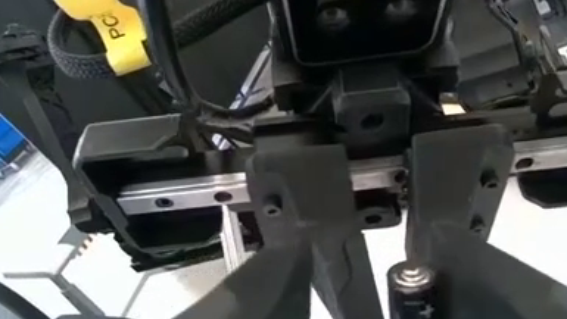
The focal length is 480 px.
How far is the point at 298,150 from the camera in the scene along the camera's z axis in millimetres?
134

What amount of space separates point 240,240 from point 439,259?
1.756 feet

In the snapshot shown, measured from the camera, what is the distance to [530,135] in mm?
151

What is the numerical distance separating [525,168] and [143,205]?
0.129 meters

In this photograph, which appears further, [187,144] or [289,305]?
[187,144]

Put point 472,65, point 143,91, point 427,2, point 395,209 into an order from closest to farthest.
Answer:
point 427,2 < point 395,209 < point 472,65 < point 143,91

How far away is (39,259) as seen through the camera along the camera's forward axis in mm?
1257

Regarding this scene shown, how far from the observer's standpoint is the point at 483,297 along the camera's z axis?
0.074 metres

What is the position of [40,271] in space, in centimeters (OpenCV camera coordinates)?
(-58.6, 27.3, 121.6)

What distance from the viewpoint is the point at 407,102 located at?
0.461 ft

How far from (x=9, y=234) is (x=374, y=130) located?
386.0 centimetres

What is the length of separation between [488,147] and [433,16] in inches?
1.57

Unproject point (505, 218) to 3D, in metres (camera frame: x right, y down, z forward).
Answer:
(0.226, 0.060, 0.465)

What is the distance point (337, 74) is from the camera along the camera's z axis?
0.480 feet

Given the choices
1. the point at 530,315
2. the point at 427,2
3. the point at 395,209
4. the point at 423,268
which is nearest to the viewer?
the point at 530,315

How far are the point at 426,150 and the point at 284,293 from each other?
75 mm

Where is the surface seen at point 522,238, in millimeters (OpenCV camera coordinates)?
(229, 76, 436)

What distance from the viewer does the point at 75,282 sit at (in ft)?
4.293

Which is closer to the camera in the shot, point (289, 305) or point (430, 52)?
point (289, 305)

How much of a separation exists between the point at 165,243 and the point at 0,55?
0.621m

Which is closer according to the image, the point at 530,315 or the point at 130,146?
the point at 530,315

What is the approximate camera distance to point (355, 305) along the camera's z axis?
12.2 centimetres

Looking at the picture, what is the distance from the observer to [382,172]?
0.155m
